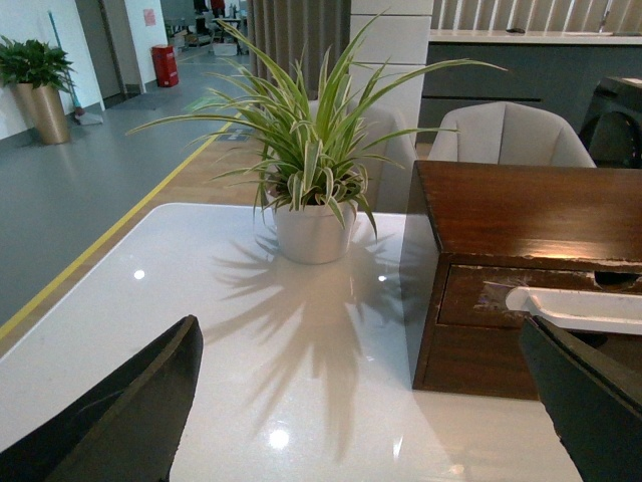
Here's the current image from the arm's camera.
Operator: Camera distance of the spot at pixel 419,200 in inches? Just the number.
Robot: 20.8
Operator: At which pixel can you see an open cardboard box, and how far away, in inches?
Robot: Open cardboard box not visible
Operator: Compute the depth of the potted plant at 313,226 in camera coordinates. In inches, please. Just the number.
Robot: 27.1
